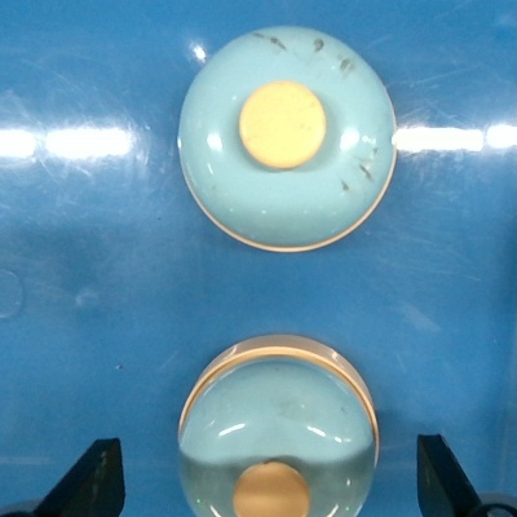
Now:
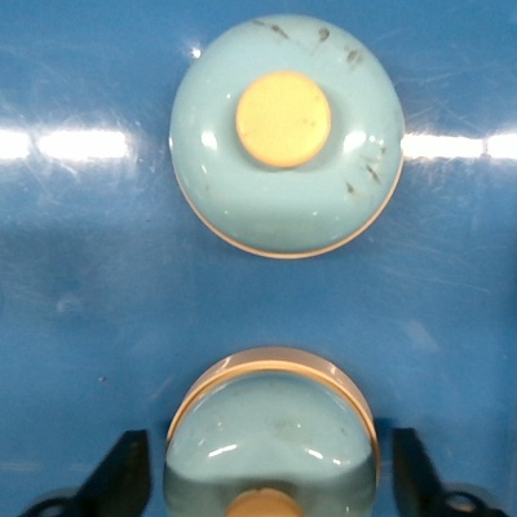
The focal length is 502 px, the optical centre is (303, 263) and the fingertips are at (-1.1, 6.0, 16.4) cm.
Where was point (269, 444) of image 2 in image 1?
[275, 422]
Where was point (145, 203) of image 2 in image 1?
[156, 202]
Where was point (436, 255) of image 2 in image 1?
[428, 246]
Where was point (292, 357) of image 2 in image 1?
[295, 343]
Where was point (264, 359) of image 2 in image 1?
[269, 346]
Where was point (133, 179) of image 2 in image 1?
[145, 179]
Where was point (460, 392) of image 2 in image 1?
[454, 375]
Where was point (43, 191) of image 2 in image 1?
[60, 193]
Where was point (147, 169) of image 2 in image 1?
[158, 171]
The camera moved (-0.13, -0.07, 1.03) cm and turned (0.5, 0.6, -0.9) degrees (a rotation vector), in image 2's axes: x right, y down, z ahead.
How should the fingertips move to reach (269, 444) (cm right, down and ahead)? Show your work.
Match in image 1: (275, 422)
Lens distortion: small
Corrected for the turn = (275, 422) rotated by (-0.5, -0.6, 0.9) degrees = (267, 426)
Parallax in y = 426 − 444 = -18 px
Pixels from centre = 426 − 263 = 163 px
Depth = (focal length × move down − pixels from centre × move ahead) / parallax = (502 × (-0.07) − 163 × 1.03) / (-18) = (-35.14 − 167.89) / (-18) = -203.03 / (-18) = 11.3 cm
Right of the camera = (x − centre x) × depth / focal length = (269 − 303) × 11.3 / 502 = -0.8 cm
Down from the camera = (y − centre y) × depth / focal length = (444 − 263) × 11.3 / 502 = 4.1 cm
From the fingertips = (right, down, depth) − fingertips = (-0.8, 4.1, 11.3) − (-1.1, 6.0, 16.4) = (0.3, -1.9, -5.1) cm
Between the fingers? no
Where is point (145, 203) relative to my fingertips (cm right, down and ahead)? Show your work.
Match in image 1: (156, 202)
Lens distortion: small
Corrected for the turn = (156, 202) rotated by (-0.5, -0.6, 0.9) degrees = (151, 204)
Parallax in x = 151 − 145 = 6 px, too small to triangulate
Depth ≈ 15.0 cm
Right of the camera = (x − centre x) × depth / focal length = (145 − 303) × 15.0 / 502 = -4.7 cm
Down from the camera = (y − centre y) × depth / focal length = (203 − 263) × 15.0 / 502 = -1.8 cm
From the fingertips = (right, down, depth) − fingertips = (-4.7, -1.8, 15.0) − (-1.1, 6.0, 16.4) = (-3.6, -7.8, -1.4) cm
Between the fingers? no
